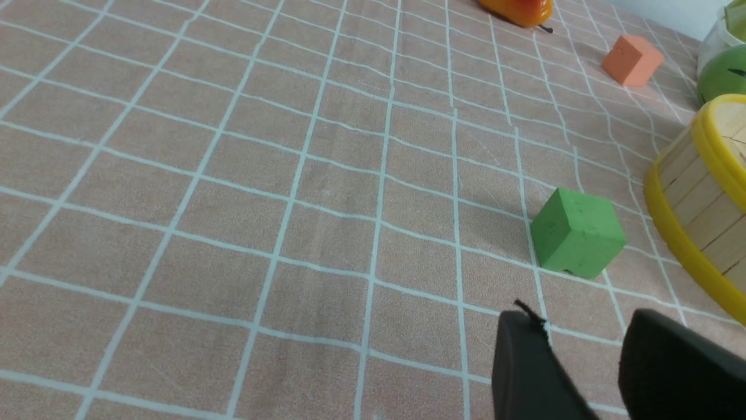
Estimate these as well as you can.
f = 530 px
To pick up the green cube, how wide is it across, in cm? 5.2 cm
In this picture, how far from the camera is the green cube, in cm? 27.5 cm
